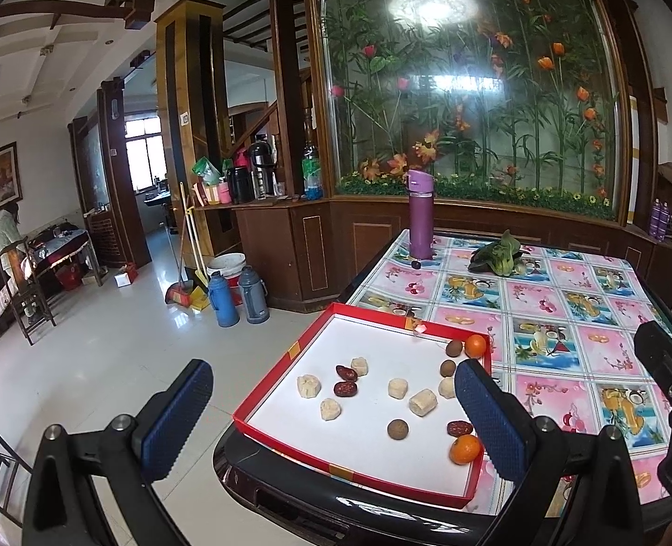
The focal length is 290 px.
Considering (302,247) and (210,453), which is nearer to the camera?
(210,453)

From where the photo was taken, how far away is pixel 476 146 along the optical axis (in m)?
1.29

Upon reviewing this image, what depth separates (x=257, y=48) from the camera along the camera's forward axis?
11.002 ft

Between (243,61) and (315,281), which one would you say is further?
(243,61)

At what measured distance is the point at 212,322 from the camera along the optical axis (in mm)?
1865

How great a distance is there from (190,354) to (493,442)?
1.80 meters

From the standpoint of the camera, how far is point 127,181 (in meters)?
2.72

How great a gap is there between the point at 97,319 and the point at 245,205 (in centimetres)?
184.7

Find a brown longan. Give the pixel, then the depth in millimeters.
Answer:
(398, 428), 266 millimeters

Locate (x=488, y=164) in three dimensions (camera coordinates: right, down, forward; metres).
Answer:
(0.816, -0.585, 1.311)

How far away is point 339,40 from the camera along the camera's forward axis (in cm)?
125.9

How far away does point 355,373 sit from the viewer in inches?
13.77

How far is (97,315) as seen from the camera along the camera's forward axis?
2.00 m

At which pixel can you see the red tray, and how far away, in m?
(289, 356), 0.372 m

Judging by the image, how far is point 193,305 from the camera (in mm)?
2061

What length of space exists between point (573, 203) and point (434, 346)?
146.3 centimetres

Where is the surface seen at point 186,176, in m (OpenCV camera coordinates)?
(-1.118, -0.737, 1.876)

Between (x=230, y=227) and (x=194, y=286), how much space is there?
57.5 centimetres

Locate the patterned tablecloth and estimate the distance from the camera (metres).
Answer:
[570,309], 0.442 metres

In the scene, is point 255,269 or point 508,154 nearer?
point 508,154
